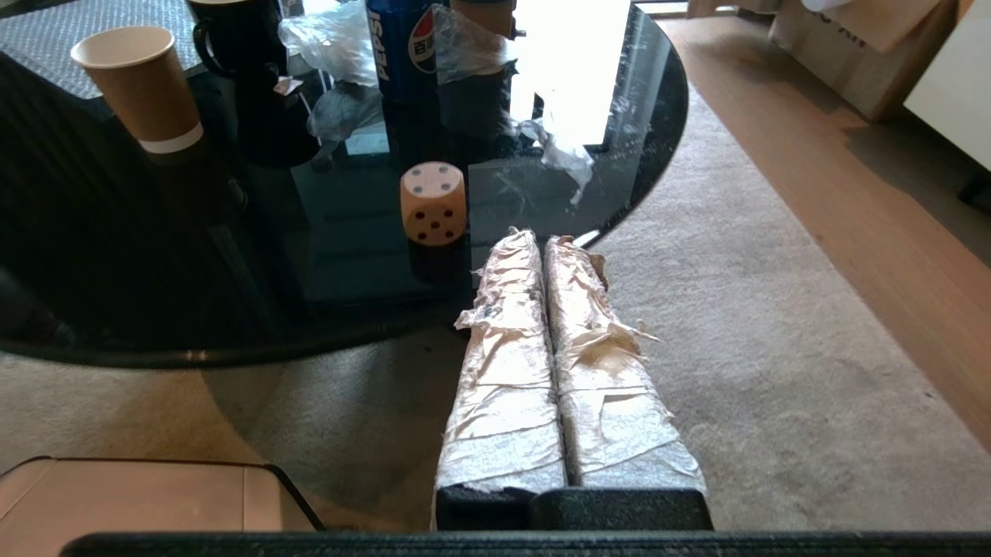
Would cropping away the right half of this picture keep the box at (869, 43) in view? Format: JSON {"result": "no"}
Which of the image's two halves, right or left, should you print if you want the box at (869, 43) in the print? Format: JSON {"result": "right"}
